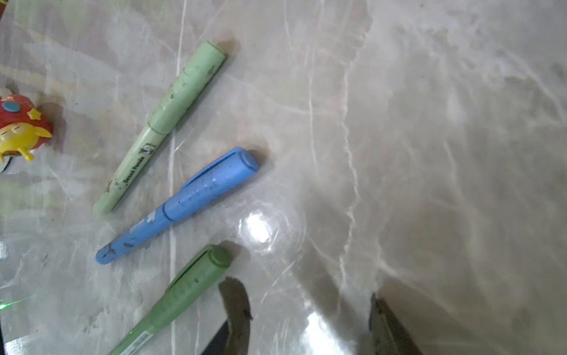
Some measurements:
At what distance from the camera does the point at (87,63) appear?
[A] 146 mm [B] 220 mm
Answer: [B]
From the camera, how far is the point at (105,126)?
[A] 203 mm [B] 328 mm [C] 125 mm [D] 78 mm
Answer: [A]
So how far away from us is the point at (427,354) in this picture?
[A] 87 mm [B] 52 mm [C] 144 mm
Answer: [A]
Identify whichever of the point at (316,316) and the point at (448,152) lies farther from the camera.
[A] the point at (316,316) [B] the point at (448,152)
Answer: [A]
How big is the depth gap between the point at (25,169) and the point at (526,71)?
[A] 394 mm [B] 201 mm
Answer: [B]
